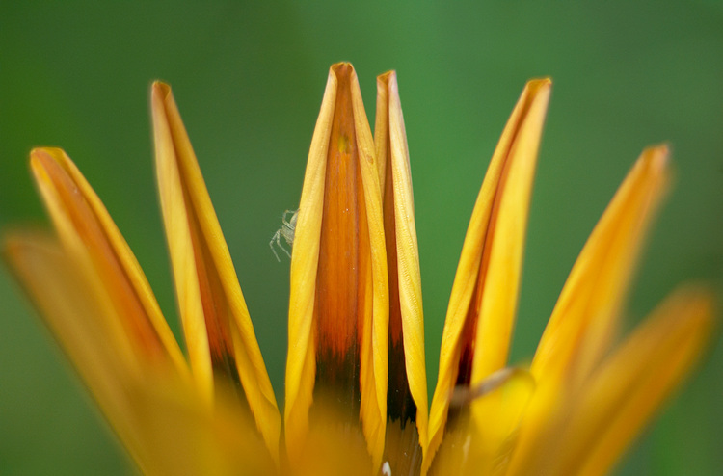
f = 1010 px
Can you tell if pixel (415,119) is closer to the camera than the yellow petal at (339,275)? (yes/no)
No.
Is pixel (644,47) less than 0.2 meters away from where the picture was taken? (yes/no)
Yes.
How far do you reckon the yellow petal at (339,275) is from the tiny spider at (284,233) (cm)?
Around 1.4 centimeters.
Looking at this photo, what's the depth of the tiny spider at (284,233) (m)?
0.090 meters from the camera.
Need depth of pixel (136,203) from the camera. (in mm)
Approximately 91 millimeters.
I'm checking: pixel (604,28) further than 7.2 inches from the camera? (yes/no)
No.
